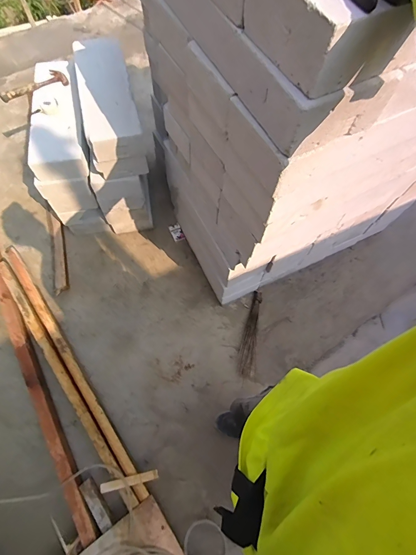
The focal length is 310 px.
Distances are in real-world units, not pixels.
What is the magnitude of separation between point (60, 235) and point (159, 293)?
0.609m

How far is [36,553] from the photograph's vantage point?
1123mm

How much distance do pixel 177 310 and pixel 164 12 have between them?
1099 mm

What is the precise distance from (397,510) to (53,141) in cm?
140.9

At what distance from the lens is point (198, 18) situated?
63.1cm

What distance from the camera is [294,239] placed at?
1.166 metres

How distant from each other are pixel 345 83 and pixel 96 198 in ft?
3.789

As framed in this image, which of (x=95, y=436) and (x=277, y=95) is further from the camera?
(x=95, y=436)

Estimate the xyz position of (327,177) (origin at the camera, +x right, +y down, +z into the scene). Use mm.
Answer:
(270, -225, 690)

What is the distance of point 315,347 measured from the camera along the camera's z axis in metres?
1.420

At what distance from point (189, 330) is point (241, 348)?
10.22 inches

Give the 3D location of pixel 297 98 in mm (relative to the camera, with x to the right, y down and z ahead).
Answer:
(134, -267, 457)

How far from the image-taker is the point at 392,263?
157.6 centimetres

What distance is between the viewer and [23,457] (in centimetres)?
124.0

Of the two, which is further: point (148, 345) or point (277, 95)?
point (148, 345)

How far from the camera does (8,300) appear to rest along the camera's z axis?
138.1 cm

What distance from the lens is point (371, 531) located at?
0.195 m

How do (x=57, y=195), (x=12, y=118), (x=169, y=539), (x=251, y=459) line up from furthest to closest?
(x=12, y=118), (x=57, y=195), (x=169, y=539), (x=251, y=459)

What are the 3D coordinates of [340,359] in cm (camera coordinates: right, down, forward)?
(60.6, 37.4, 139.6)

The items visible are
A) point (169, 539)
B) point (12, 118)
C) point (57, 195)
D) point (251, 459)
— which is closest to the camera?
point (251, 459)

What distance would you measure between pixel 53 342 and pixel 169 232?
0.764 m

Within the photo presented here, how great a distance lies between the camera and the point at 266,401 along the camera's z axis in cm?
50.6

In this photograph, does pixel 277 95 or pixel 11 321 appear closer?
pixel 277 95
